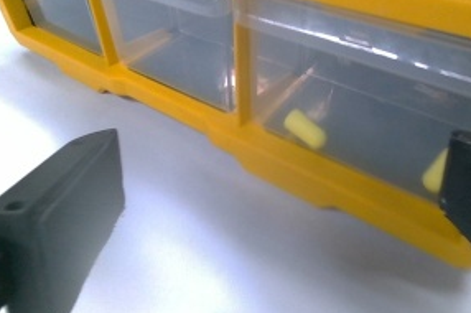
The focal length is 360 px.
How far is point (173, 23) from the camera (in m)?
0.206
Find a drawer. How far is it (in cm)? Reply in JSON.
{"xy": [371, 84], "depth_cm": 14.8}
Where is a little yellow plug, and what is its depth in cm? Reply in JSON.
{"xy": [298, 124], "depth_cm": 18.5}
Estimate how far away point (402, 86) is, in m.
0.140
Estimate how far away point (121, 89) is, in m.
0.256
